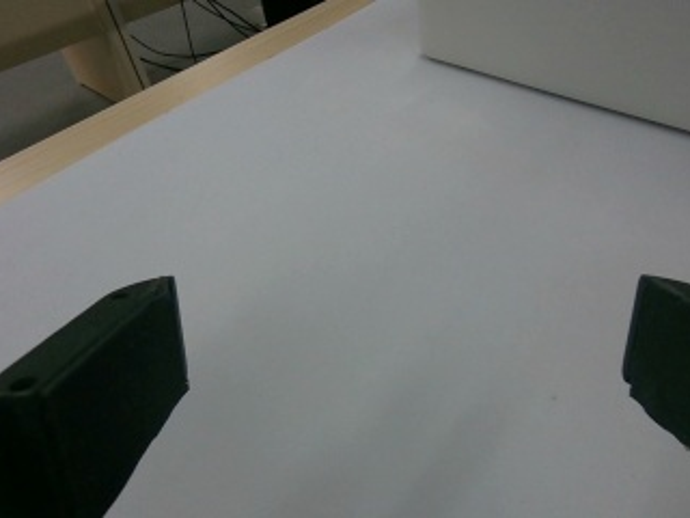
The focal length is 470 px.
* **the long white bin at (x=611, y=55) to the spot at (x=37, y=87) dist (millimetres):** 2329
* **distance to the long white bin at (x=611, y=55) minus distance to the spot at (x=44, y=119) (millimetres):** -1510
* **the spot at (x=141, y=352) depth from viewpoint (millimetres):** 79
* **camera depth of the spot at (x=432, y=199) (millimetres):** 295
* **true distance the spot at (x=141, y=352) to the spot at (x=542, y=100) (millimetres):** 368
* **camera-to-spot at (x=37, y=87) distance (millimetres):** 2016
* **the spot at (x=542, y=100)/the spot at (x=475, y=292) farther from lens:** spot at (x=542, y=100)
